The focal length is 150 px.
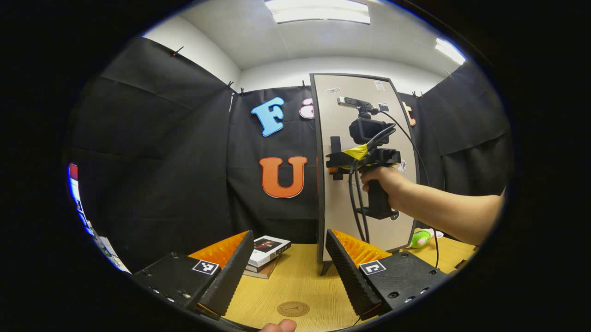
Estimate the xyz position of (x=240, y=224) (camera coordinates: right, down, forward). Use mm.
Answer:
(-370, 448, 899)

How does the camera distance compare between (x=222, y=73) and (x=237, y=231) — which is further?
(x=222, y=73)

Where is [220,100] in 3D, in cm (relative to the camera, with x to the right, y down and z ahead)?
(-56.4, -57.4, 91.0)

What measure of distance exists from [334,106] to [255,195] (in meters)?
0.74

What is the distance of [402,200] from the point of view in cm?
18.8

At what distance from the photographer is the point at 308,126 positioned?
99.1 cm

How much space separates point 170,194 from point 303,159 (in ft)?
2.73

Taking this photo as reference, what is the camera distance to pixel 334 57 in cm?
140.1

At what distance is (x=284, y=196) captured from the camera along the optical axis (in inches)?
34.74

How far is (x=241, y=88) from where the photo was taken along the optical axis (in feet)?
3.78

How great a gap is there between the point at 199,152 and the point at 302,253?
2.938ft

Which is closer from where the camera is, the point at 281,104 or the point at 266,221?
the point at 266,221

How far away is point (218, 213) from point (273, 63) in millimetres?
2141

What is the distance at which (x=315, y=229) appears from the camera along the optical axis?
82.7 cm

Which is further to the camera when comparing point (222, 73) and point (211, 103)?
point (222, 73)

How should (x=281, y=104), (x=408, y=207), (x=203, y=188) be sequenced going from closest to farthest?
(x=408, y=207) < (x=203, y=188) < (x=281, y=104)

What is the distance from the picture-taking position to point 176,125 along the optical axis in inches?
24.40

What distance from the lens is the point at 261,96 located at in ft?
3.59

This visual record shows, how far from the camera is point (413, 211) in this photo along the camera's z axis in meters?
0.17

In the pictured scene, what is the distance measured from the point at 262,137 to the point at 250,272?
92.6 centimetres

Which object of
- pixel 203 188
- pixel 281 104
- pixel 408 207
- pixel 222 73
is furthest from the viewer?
pixel 222 73

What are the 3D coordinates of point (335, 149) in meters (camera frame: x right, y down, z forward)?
(0.130, -0.062, 0.448)

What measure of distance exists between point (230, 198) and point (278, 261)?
1.844ft
